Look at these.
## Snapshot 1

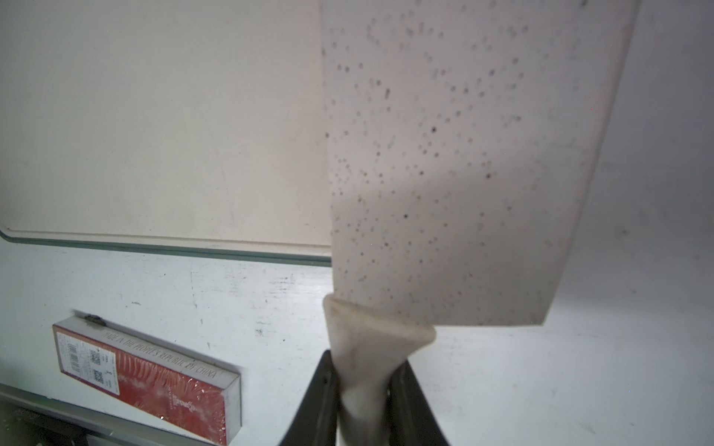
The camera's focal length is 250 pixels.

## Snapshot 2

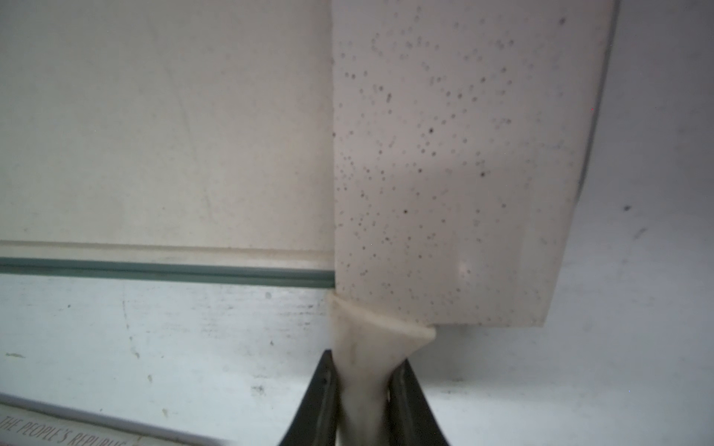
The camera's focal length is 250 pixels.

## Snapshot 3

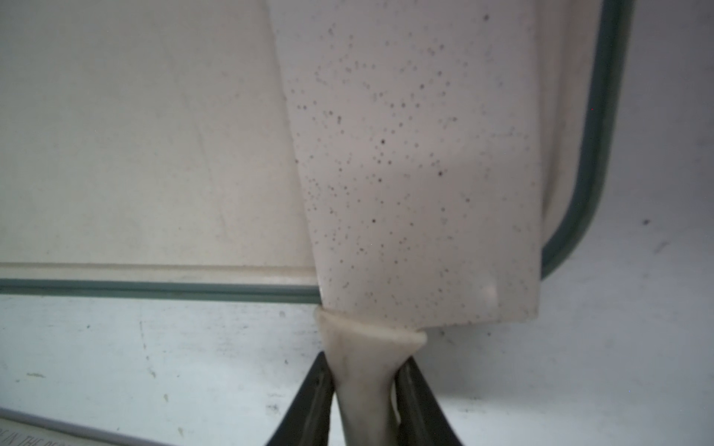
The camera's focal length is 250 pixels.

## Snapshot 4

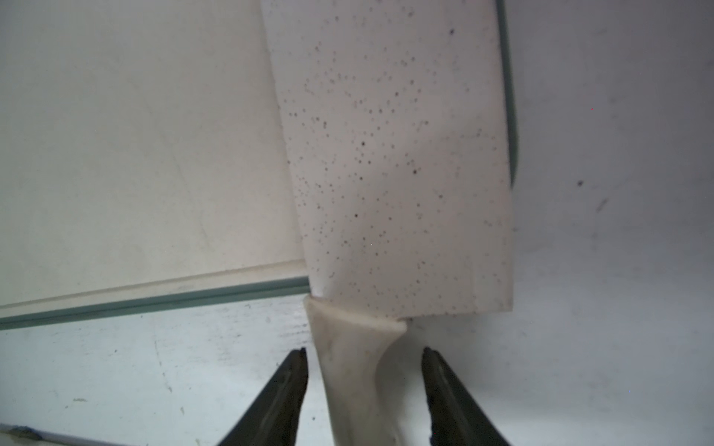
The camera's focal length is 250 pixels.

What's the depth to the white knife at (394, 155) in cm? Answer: Approximately 7.9 cm.
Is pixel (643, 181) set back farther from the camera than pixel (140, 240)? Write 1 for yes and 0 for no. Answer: 0
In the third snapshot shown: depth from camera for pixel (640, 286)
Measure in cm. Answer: Maybe 7.9 cm.
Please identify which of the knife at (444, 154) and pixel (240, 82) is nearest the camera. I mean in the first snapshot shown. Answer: That would be the knife at (444, 154).
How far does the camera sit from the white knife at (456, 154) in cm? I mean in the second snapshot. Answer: Roughly 6.7 cm.
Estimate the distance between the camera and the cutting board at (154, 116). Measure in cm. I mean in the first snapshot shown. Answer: I'd say 16.5 cm.
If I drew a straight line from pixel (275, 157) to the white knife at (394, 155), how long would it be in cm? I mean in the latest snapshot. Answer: Close to 4.4 cm.
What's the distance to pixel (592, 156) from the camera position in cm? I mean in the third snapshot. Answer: Maybe 7.2 cm.
